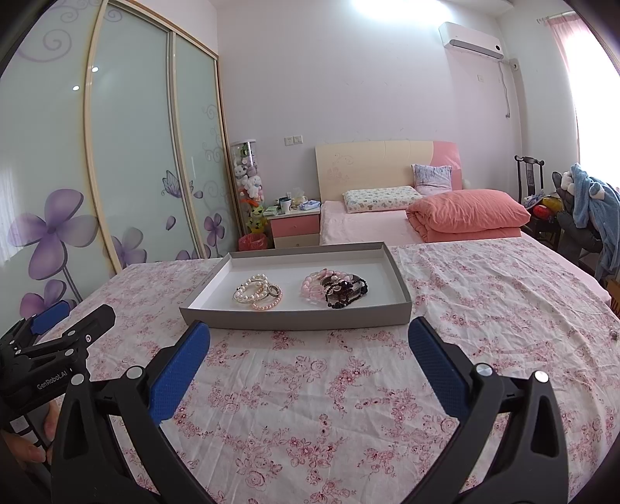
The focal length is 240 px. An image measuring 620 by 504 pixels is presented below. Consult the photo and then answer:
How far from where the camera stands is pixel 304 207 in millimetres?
2107

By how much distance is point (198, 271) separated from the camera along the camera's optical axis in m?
0.516

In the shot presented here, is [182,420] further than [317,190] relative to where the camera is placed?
No

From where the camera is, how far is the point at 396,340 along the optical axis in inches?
10.13

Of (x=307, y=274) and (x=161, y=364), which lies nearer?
(x=161, y=364)

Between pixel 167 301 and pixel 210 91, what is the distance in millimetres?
2251

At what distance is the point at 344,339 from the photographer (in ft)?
0.899

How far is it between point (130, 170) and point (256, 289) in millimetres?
1167

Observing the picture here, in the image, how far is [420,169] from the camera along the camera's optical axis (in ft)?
6.436

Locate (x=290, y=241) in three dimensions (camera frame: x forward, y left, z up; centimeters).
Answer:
(214.7, 16.8, 9.3)

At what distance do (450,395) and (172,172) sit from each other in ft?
5.697

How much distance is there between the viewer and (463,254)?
1.395 feet

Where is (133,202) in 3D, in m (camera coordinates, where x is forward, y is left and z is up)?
(1.017, 0.951, 0.263)

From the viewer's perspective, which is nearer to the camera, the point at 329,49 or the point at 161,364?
the point at 161,364

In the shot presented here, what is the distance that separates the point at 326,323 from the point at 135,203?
127.5 centimetres

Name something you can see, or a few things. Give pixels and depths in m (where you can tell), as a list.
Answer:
- dark black-red bead bracelet (346, 292)
- white inner floor (292, 295): 0.378 m
- white pearl bracelet (248, 292)
- pale pink bead bracelet (312, 286)
- peach-pink bead bracelet (267, 304)

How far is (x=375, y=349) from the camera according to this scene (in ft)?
0.825

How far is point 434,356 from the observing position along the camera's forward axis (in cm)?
7.6
